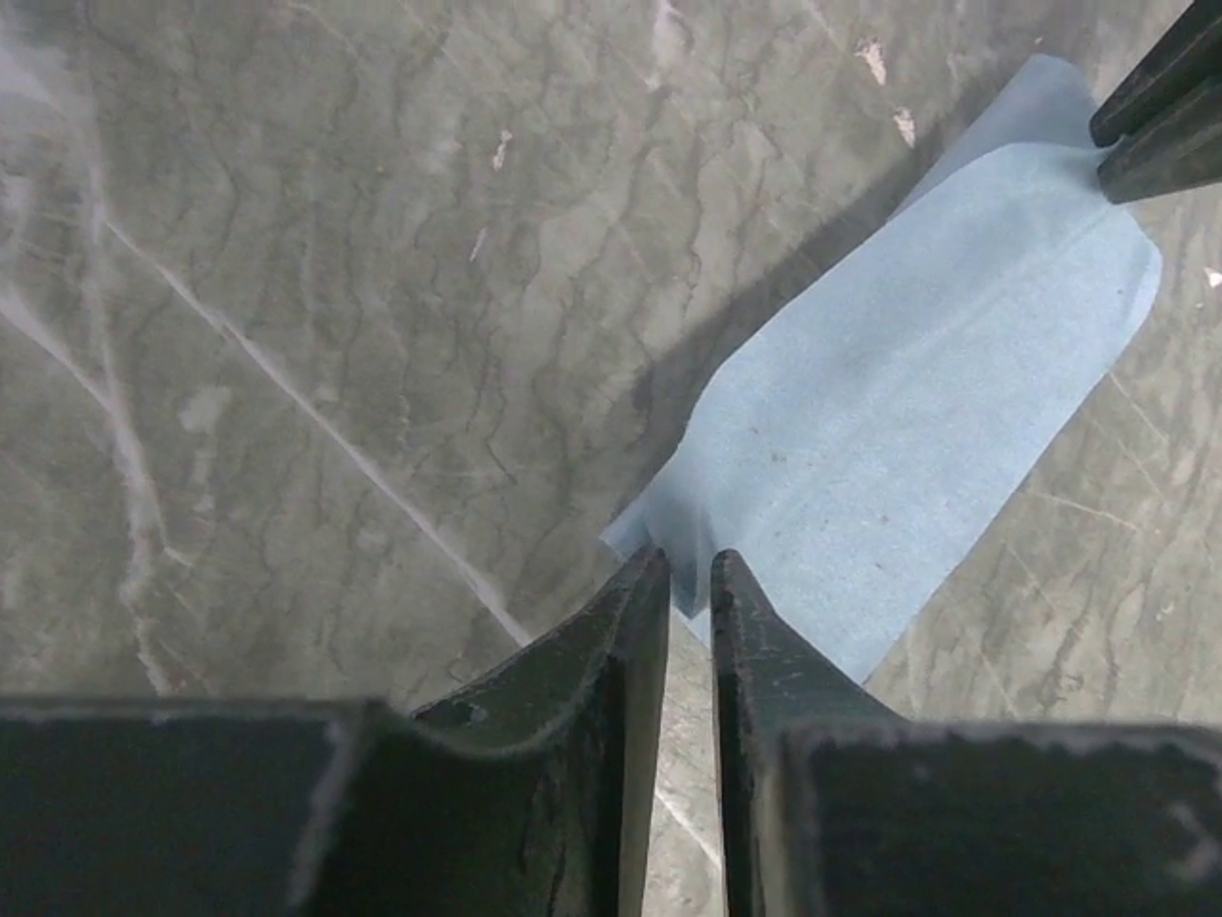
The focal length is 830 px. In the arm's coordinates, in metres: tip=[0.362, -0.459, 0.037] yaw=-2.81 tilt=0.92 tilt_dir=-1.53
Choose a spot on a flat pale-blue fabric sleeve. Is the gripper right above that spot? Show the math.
Flat pale-blue fabric sleeve: at (917, 409)
Where the gripper would land: (662, 549)
Error right in the image ≈ 0.056 m
Error up in the image ≈ 0.029 m
Image right, in the arm's axes = (cos(yaw), sin(yaw)) = (cos(-2.81), sin(-2.81)) = (-0.946, -0.326)
Image up, in the arm's axes = (-sin(yaw), cos(yaw)) = (0.326, -0.946)
Move = error right · image right + error up · image up = 0.056 · (-0.946, -0.326) + 0.029 · (0.326, -0.946) = (-0.044, -0.046) m
Target = tip + move = (0.362, -0.459) + (-0.044, -0.046) = (0.318, -0.505) m
Length of the move = √((-0.044)² + (-0.046)²) = 0.064 m
Lined up (within 0.02 m)? 0.064 ≥ 0.02, so no
